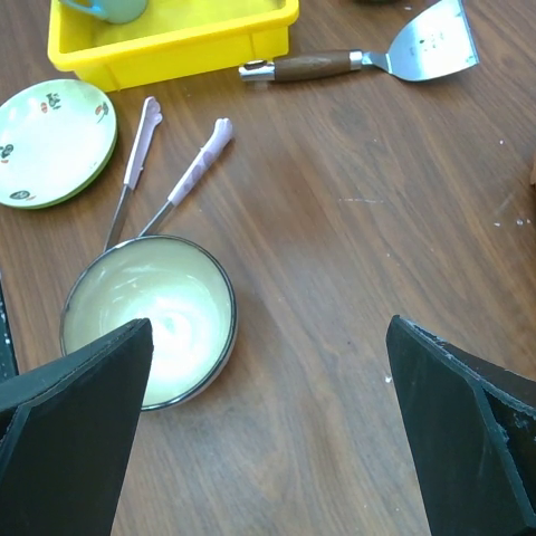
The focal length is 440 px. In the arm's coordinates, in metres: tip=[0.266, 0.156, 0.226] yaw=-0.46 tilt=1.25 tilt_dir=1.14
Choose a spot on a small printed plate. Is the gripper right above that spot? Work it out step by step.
Small printed plate: at (46, 144)
Going straight down, the gripper lands at: (299, 396)
Gap right in the picture: about -0.257 m
Gap up in the picture: about 0.255 m
Picture right, in the arm's axes = (cos(yaw), sin(yaw)) = (cos(-0.46), sin(-0.46)) = (0.896, -0.444)
Picture up, in the arm's axes = (-sin(yaw), cos(yaw)) = (0.444, 0.896)
Move = gap right * picture right + gap up * picture up = -0.257 * (0.896, -0.444) + 0.255 * (0.444, 0.896) = (-0.117, 0.343) m
Goal = tip + move = (0.266, 0.156) + (-0.117, 0.343) = (0.149, 0.499) m
Length of the move = sqrt((-0.117)^2 + 0.343^2) = 0.362 m
Lined up (within 0.02 m)? 0.362 >= 0.02, so no
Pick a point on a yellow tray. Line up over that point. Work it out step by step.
Yellow tray: at (180, 38)
Going straight down, the gripper lands at: (299, 396)
Gap right in the picture: about -0.101 m
Gap up in the picture: about 0.318 m
Picture right, in the arm's axes = (cos(yaw), sin(yaw)) = (cos(-0.46), sin(-0.46)) = (0.896, -0.444)
Picture up, in the arm's axes = (-sin(yaw), cos(yaw)) = (0.444, 0.896)
Move = gap right * picture right + gap up * picture up = -0.101 * (0.896, -0.444) + 0.318 * (0.444, 0.896) = (0.051, 0.330) m
Goal = tip + move = (0.266, 0.156) + (0.051, 0.330) = (0.317, 0.486) m
Length of the move = sqrt(0.051^2 + 0.330^2) = 0.334 m
Lined up before the move (within 0.02 m)? 0.334 >= 0.02, so no
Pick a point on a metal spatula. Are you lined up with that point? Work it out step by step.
Metal spatula: at (433, 47)
Going straight down, the gripper lands at: (299, 396)
Gap right in the picture: about 0.140 m
Gap up in the picture: about 0.321 m
Picture right, in the arm's axes = (cos(yaw), sin(yaw)) = (cos(-0.46), sin(-0.46)) = (0.896, -0.444)
Picture up, in the arm's axes = (-sin(yaw), cos(yaw)) = (0.444, 0.896)
Move = gap right * picture right + gap up * picture up = 0.140 * (0.896, -0.444) + 0.321 * (0.444, 0.896) = (0.268, 0.225) m
Goal = tip + move = (0.266, 0.156) + (0.268, 0.225) = (0.534, 0.381) m
Length of the move = sqrt(0.268^2 + 0.225^2) = 0.350 m
Lined up (within 0.02 m)? 0.350 >= 0.02, so no
